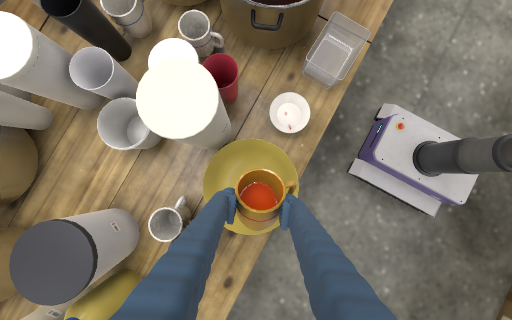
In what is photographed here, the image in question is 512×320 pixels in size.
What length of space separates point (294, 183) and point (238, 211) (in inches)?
3.89

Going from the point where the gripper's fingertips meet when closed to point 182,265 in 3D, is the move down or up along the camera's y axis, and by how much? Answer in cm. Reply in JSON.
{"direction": "up", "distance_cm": 2.1}

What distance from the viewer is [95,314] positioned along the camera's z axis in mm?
376

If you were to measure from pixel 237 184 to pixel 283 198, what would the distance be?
0.228 ft

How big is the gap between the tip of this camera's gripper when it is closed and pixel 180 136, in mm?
159

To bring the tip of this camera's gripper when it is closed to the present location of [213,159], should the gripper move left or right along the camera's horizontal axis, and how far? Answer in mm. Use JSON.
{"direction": "left", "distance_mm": 101}

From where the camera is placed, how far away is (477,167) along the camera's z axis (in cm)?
80.9

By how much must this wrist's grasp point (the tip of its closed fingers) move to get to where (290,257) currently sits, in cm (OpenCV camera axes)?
(22.1, 56.2, 98.2)

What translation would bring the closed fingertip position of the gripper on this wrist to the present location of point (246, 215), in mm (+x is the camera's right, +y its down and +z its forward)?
(-17, 9, -11)

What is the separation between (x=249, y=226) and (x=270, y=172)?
91mm

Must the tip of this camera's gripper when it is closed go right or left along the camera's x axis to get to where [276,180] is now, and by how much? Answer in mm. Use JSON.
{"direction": "right", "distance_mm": 29}

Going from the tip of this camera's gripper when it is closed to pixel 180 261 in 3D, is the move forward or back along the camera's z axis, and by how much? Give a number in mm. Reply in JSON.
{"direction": "back", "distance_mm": 198}

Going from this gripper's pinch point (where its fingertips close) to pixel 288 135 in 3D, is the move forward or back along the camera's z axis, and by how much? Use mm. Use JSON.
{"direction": "forward", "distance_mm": 236}

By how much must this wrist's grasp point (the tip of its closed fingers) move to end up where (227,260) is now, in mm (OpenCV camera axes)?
(-78, 190, 217)

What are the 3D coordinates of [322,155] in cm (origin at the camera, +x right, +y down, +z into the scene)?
(44.4, -3.0, 131.3)

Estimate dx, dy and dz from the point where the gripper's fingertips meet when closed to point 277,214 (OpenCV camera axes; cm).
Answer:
(2.9, 1.0, -0.3)

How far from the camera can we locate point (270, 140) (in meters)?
0.529

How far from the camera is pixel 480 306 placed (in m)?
1.272

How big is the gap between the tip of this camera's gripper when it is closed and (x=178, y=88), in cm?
21.8

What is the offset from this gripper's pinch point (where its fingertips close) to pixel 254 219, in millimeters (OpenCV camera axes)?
(-6, 15, -11)
